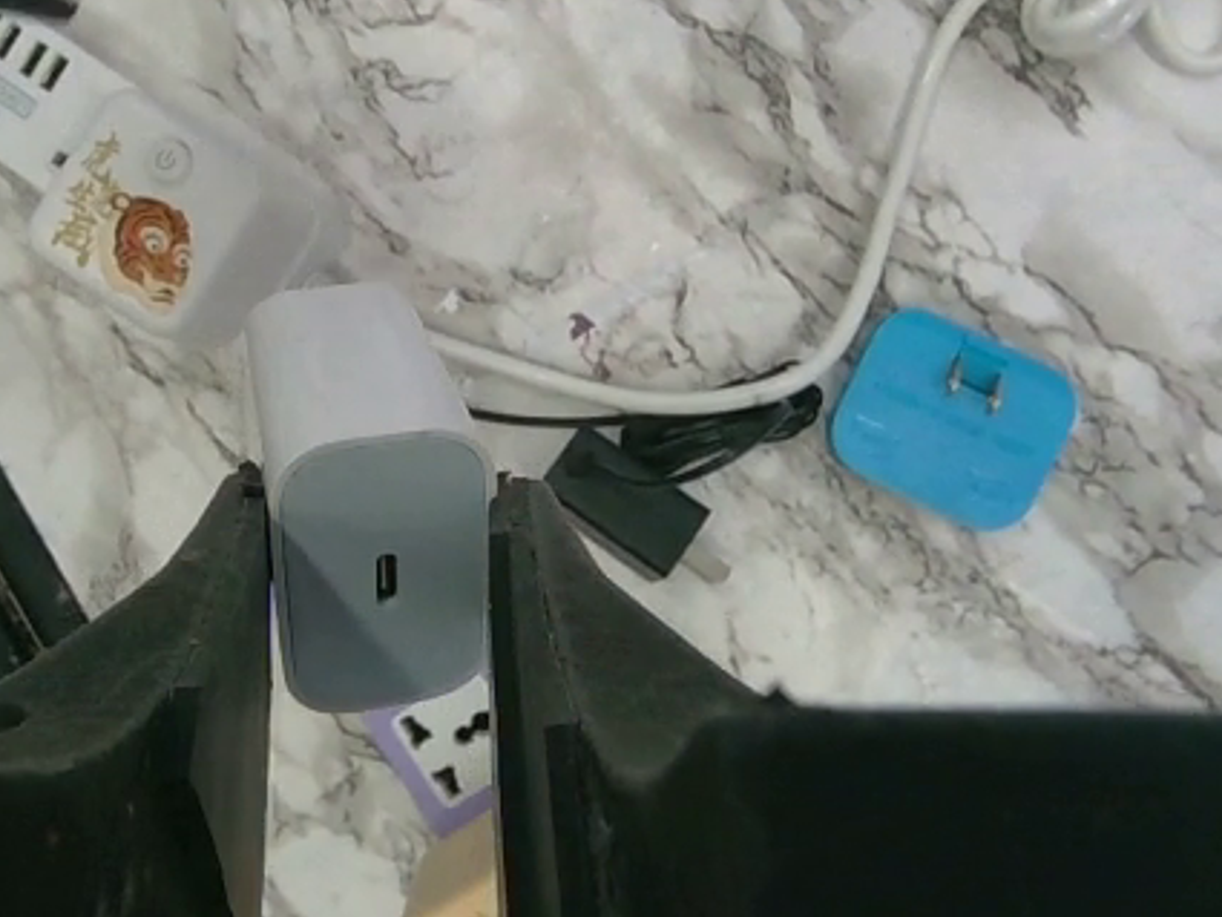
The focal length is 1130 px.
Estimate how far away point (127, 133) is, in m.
0.318
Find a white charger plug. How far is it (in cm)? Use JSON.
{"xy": [173, 217], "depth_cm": 31.5}
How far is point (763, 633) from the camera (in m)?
0.372
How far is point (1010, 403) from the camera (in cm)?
34.4
